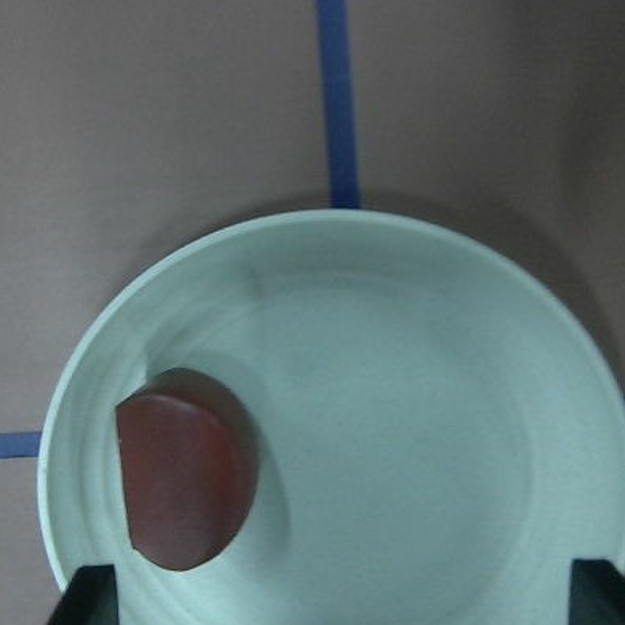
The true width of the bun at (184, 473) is 4 centimetres.
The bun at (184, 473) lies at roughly 22 centimetres from the camera.
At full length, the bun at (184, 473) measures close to 6 centimetres.
